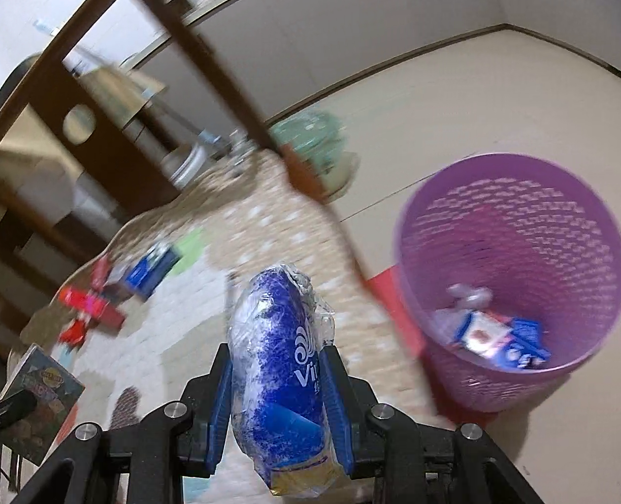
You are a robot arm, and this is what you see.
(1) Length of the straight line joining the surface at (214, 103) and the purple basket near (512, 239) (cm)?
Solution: That's roughly 148.4 cm.
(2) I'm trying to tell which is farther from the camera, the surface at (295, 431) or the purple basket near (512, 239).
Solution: Probably the purple basket near (512, 239).
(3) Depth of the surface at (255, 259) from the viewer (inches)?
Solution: The depth is 11.1 in.
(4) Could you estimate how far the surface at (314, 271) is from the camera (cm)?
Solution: Roughly 23.2 cm from the viewpoint.
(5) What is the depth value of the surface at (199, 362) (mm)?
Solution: The camera is 233 mm from the surface at (199, 362).
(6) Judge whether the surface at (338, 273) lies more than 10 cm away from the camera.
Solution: Yes
